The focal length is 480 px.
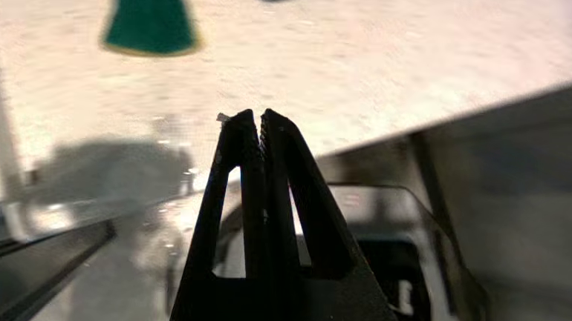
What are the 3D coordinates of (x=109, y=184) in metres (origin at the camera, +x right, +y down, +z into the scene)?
(-0.097, 0.013, 0.256)

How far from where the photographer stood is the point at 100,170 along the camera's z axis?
255mm

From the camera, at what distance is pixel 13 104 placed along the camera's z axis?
0.246m

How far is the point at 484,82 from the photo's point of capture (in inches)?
12.46

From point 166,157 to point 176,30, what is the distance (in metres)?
0.075

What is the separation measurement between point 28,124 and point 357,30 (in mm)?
199

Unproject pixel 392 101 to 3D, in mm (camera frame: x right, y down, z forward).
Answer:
(62, -36, 301)

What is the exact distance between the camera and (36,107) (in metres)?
0.249

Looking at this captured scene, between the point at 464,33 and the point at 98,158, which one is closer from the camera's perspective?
the point at 98,158

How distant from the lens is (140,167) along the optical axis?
0.854ft

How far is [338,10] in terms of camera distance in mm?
298

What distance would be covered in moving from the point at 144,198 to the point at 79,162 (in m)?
0.041

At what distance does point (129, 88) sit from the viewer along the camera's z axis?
0.263m

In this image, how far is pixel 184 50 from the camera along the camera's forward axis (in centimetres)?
27.3

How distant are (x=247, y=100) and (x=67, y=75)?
0.103 metres

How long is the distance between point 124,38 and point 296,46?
10.1 centimetres

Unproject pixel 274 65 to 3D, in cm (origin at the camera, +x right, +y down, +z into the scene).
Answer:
(-0.8, -5.6, 28.5)

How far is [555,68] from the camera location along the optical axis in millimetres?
335

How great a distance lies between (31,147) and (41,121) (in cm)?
1.6
